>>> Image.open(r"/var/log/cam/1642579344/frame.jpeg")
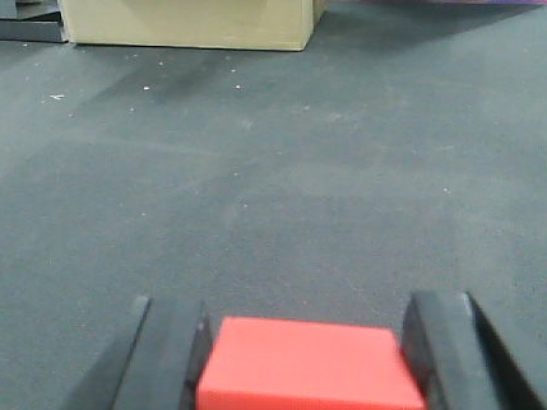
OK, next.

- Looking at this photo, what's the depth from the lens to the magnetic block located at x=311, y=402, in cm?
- 9.0 cm from the camera.
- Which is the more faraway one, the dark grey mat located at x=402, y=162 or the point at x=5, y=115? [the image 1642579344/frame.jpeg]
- That's the point at x=5, y=115.
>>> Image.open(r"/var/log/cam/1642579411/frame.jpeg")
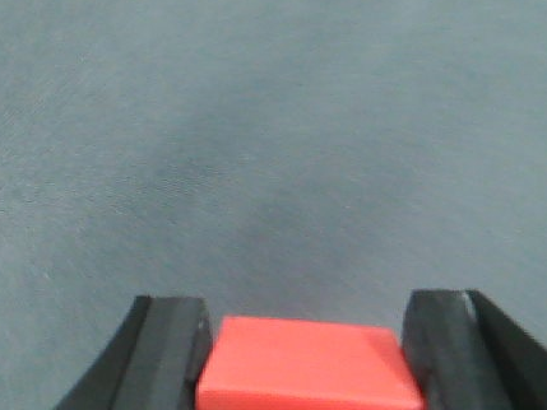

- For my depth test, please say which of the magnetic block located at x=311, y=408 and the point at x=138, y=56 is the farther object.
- That would be the point at x=138, y=56.
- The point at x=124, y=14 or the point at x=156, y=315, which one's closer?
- The point at x=156, y=315 is nearer.
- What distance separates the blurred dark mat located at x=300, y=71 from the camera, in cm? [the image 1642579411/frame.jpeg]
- 37.2 cm from the camera.
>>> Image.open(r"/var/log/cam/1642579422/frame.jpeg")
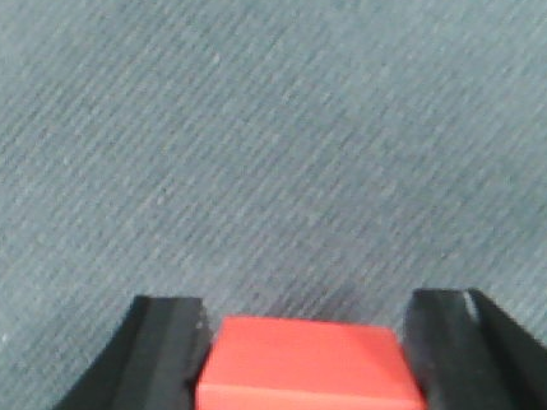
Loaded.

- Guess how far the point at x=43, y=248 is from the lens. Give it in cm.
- Looks like 14.2 cm.
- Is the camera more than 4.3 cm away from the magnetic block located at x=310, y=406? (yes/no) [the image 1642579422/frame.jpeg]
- yes
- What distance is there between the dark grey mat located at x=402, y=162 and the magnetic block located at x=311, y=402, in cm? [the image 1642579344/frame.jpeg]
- Around 64.8 cm.
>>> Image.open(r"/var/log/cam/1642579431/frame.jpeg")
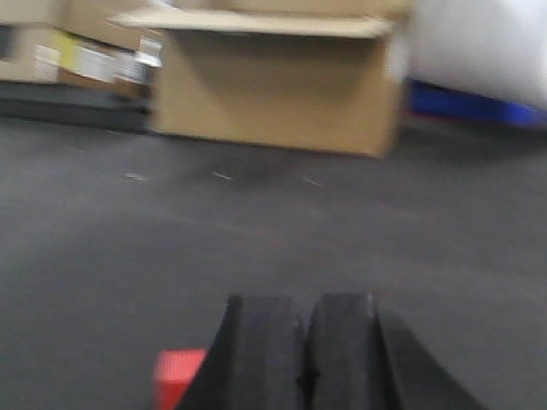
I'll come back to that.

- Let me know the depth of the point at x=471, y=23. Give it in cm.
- It's roughly 106.7 cm from the lens.
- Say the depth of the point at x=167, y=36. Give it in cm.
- Maybe 113.9 cm.
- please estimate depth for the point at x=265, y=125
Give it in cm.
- Maybe 112.1 cm.
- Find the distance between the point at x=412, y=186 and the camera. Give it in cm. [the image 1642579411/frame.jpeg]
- Somewhere near 34.5 cm.
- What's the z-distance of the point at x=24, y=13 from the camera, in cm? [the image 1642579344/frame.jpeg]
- Somewhere near 122.2 cm.
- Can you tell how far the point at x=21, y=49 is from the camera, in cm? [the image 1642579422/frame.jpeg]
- 14.1 cm or so.
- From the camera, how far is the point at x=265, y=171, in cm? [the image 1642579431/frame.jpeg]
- That's 99.8 cm.
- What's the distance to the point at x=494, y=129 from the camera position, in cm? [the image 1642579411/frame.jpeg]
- 35.9 cm.
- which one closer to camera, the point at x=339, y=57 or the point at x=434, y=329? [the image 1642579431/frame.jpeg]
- Going with the point at x=434, y=329.
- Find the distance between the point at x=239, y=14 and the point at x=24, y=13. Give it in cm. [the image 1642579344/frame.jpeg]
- Roughly 45.4 cm in a straight line.
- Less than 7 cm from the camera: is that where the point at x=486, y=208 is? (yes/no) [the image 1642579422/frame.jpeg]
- no
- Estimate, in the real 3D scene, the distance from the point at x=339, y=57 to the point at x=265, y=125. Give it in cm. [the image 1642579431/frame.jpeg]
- That's roughly 18.3 cm.
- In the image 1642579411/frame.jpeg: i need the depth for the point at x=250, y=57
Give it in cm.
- It's 37.6 cm away.
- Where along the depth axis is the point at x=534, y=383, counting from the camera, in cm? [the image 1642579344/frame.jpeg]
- Estimated at 8.1 cm.
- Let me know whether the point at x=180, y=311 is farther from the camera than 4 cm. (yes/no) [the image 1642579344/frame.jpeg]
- yes
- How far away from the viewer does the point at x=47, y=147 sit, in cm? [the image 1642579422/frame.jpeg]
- 14.2 cm from the camera.
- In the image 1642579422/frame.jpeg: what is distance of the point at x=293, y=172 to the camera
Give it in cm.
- Looks like 14.1 cm.
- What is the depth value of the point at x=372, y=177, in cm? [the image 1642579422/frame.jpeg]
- 14.0 cm or so.
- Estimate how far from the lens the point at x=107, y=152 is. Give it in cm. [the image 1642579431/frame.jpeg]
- Somewhere near 112.6 cm.
